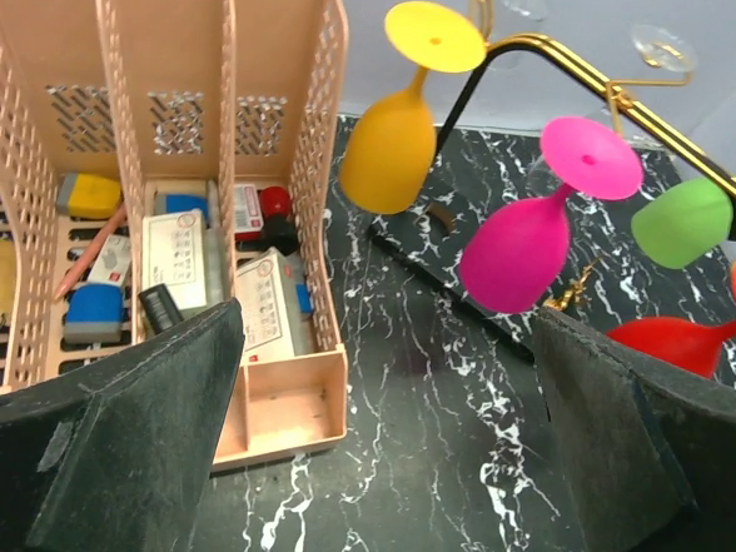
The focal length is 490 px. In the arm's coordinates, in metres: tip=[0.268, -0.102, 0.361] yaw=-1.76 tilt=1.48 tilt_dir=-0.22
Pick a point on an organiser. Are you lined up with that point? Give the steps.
Organiser: at (165, 66)
Spot straight below the gripper: (264, 494)
Offset right in the picture ≈ -0.151 m
Offset up in the picture ≈ 0.310 m
Picture right, in the arm's axes = (cos(yaw), sin(yaw)) = (cos(-1.76), sin(-1.76)) = (-0.188, -0.982)
Picture up, in the arm's axes = (-sin(yaw), cos(yaw)) = (0.982, -0.188)
Move = offset right × picture right + offset up × picture up = -0.151 × (-0.188, -0.982) + 0.310 × (0.982, -0.188) = (0.333, 0.090) m
Target = tip + move = (0.268, -0.102) + (0.333, 0.090) = (0.601, -0.012) m
Length of the move = √(0.333² + 0.090²) = 0.345 m
Lined up (within 0.02 m)? 0.345 ≥ 0.02, so no
